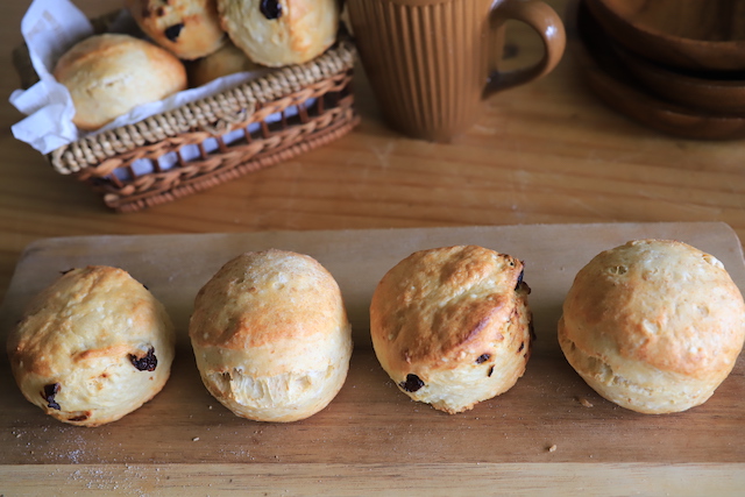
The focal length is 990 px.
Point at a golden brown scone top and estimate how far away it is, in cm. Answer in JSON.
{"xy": [84, 321], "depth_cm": 40.3}
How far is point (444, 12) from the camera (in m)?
0.455
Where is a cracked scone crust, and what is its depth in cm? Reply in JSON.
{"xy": [453, 325], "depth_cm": 38.4}
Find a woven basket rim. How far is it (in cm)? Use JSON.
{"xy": [220, 104], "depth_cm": 47.1}
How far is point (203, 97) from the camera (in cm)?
48.1
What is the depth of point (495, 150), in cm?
53.2
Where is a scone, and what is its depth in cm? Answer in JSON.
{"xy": [92, 347], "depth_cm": 39.7}
